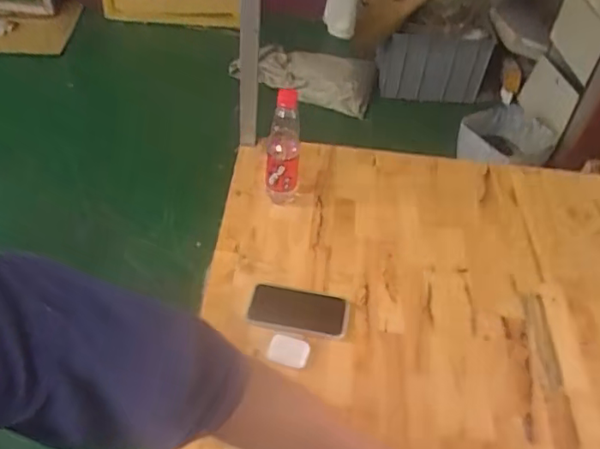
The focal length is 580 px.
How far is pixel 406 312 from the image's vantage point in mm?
871

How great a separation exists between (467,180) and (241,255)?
449 mm

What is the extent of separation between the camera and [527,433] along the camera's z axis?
764 millimetres

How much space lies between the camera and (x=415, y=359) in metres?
0.815

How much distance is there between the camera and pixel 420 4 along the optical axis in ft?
8.899

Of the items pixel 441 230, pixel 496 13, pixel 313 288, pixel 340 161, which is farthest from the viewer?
pixel 496 13

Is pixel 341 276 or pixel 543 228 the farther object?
pixel 543 228

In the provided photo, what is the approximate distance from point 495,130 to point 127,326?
2609 millimetres

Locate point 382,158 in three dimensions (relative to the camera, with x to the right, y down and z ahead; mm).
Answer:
(159, -126, 1112)

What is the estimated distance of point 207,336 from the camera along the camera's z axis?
430mm

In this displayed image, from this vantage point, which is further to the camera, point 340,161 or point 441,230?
point 340,161

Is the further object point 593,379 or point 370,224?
point 370,224

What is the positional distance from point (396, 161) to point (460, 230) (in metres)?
0.190

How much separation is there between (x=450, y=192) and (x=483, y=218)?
0.075m

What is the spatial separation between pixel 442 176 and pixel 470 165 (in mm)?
67

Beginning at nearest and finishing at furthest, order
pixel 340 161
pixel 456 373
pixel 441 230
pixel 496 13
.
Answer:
pixel 456 373 → pixel 441 230 → pixel 340 161 → pixel 496 13

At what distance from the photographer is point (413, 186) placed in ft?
3.475

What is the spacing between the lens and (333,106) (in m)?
2.703

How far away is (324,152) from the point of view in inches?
45.13

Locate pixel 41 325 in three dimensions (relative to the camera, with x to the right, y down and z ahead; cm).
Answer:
(-13.5, 5.3, 30.3)

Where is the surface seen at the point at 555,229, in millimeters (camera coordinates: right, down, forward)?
(458, 8, 1039)

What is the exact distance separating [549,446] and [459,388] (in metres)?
0.130

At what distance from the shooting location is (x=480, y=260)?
960 millimetres
